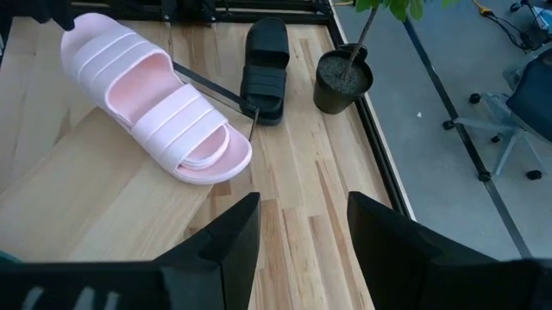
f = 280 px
Input: Judging by the image, how wide do you think the black slide seen at (267, 46) is?
1. 56 millimetres
2. 90 millimetres
Output: 2.
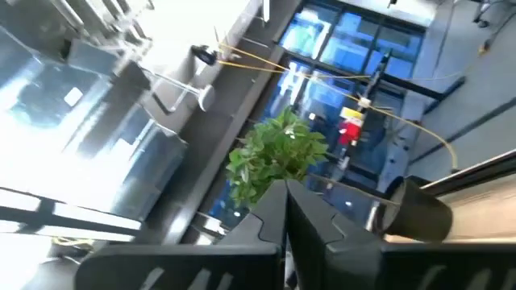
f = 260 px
Input: Judging by the image, how wide do you think the plant pot seen at (418, 221) is?
1. 102 millimetres
2. 62 millimetres
3. 168 millimetres
4. 276 millimetres
Output: 1.
